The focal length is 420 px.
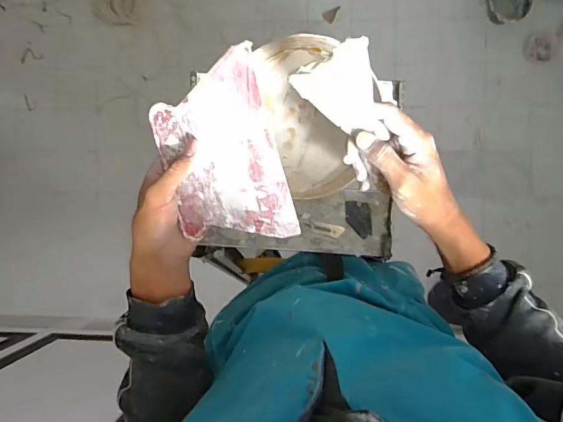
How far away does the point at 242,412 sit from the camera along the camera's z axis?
30.4 centimetres

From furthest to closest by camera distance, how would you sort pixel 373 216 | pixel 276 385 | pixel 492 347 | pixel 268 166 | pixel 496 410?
1. pixel 373 216
2. pixel 492 347
3. pixel 268 166
4. pixel 276 385
5. pixel 496 410

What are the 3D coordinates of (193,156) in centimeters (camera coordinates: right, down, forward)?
(-8.4, -5.2, 40.1)

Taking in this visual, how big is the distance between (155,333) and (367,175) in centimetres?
26.8

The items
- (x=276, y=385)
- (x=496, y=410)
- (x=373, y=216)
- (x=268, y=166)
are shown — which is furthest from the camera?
(x=373, y=216)

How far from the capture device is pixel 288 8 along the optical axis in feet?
8.853

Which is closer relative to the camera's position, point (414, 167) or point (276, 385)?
point (276, 385)

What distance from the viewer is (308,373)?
31.0cm

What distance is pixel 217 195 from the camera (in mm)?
400

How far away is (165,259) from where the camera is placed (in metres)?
0.418

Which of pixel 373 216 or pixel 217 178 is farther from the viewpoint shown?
pixel 373 216

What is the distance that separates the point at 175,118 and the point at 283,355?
243mm

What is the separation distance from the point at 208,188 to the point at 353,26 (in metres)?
2.631

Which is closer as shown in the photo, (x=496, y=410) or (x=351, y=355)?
(x=496, y=410)

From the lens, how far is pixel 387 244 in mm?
580

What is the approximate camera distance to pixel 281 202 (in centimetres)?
37.8

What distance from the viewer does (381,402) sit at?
0.270 m

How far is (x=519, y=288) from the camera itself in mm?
400

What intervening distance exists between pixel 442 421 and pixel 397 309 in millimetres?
174

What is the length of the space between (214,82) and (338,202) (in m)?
0.270

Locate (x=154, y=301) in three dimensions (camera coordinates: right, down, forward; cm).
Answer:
(-12.8, 9.1, 42.3)

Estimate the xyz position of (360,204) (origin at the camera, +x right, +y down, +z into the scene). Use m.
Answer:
(0.110, -0.009, 0.589)

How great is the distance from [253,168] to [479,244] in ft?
0.758
